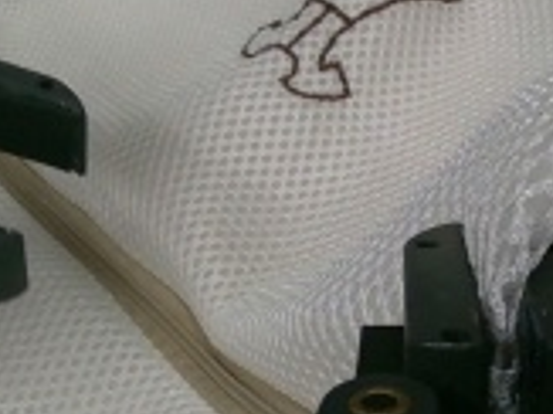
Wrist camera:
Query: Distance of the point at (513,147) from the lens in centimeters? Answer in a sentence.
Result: It's about 12.2 centimetres away.
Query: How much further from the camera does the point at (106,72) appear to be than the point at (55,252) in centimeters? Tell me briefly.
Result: Roughly 4.0 centimetres farther from the camera.
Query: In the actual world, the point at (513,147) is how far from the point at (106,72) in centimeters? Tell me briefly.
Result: Estimated: 19.5 centimetres.
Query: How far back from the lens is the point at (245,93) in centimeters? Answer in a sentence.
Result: The camera is 23.4 centimetres from the point at (245,93).
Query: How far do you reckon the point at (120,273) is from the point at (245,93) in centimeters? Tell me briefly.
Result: Estimated: 6.6 centimetres.
